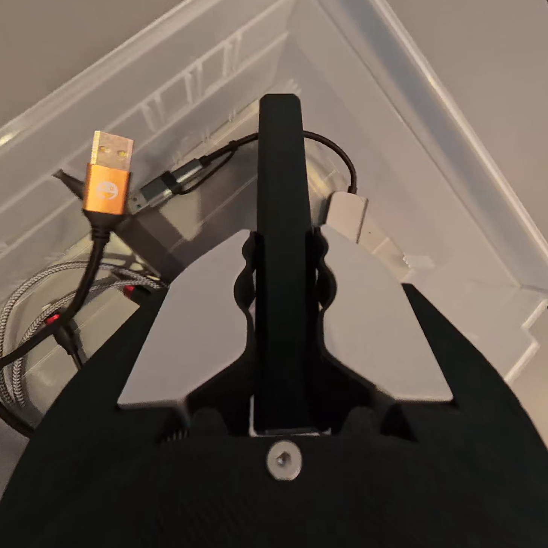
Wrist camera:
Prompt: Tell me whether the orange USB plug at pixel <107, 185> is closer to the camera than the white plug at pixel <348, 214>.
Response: yes

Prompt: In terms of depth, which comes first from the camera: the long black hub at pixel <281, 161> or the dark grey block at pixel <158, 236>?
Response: long black hub

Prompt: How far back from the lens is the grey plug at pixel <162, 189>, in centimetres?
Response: 18.9

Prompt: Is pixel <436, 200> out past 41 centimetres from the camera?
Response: no

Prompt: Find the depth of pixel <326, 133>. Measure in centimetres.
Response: 21.8

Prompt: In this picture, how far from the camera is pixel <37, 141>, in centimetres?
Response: 10.3

